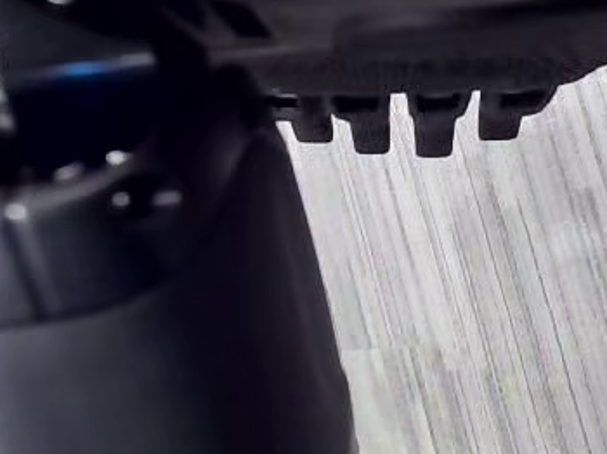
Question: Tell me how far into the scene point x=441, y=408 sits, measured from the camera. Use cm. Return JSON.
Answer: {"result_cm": 91.4}

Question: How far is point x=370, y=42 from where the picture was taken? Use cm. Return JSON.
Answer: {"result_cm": 6.2}

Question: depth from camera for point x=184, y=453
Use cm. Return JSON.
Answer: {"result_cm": 5.4}

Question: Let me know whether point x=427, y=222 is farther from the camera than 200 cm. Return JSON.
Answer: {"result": false}

